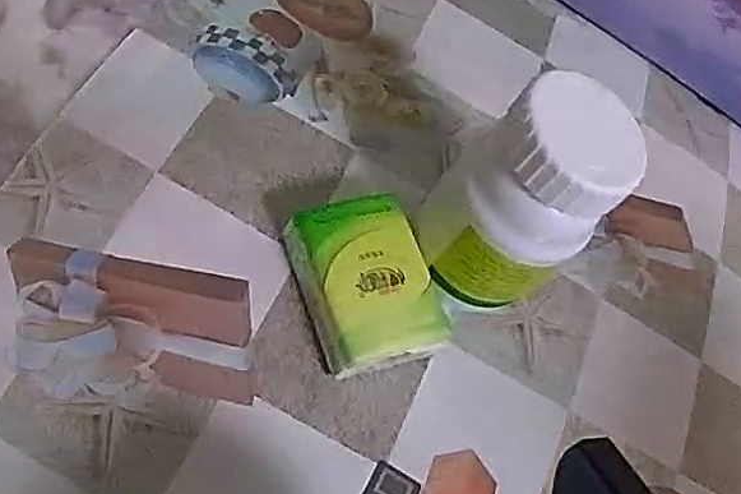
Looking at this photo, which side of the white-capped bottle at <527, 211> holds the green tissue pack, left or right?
left

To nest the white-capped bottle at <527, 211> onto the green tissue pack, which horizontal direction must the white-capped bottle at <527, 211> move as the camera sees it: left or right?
left

